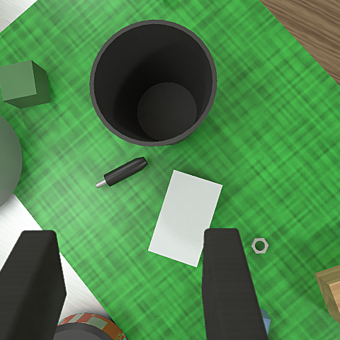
The cup seen at [153, 83] is at a depth of 348 millimetres.
The image puts the nut seen at [264, 247] at a depth of 333 millimetres.
The plug seen at [122, 172] is at a depth of 342 millimetres.
The estimated distance from the block seen at [185, 217] to the cup seen at [153, 83] is 123 millimetres.
